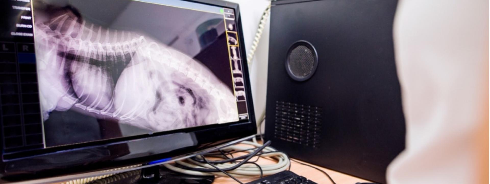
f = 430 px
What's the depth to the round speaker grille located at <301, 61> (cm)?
93.7 cm or so.
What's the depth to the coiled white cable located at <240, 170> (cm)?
85.4 cm or so.
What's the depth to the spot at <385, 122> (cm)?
81.3 cm or so.
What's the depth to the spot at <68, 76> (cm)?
68.3 cm or so.
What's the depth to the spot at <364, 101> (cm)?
84.0 cm or so.
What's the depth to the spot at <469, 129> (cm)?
72.4 cm or so.
